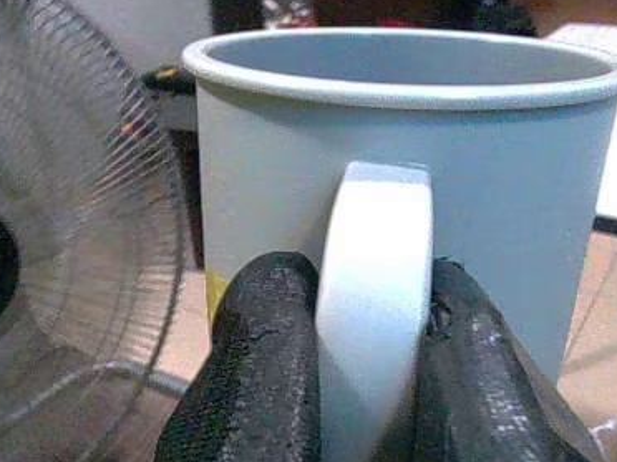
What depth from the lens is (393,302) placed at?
7.5 centimetres

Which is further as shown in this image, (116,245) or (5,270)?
(116,245)

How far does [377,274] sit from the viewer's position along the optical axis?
76mm

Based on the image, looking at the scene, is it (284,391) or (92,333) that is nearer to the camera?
(284,391)

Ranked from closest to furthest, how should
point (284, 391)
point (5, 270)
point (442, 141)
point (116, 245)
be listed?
point (284, 391)
point (442, 141)
point (5, 270)
point (116, 245)

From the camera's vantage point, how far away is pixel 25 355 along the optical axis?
0.51 m

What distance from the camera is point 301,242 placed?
0.363 feet

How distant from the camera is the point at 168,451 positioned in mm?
62

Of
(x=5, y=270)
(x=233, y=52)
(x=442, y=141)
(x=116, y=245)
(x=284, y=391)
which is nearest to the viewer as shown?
(x=284, y=391)

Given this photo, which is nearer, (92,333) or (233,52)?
(233,52)

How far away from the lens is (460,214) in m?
0.11

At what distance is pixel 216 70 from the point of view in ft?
0.36

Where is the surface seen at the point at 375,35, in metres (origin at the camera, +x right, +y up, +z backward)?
(0.016, 0.049, -0.168)

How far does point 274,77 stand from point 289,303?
0.124 ft

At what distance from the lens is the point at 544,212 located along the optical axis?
0.11 metres

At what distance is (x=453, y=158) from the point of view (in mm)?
100

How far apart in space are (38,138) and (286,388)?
0.49m

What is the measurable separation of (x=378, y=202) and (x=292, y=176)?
2.3cm

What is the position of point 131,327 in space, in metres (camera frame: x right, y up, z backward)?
(-0.156, -0.084, -0.592)

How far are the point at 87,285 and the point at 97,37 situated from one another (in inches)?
7.74

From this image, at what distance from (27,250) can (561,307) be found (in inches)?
17.75

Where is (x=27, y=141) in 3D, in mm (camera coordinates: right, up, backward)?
(-211, 67, -501)

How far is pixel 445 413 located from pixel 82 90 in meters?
0.51
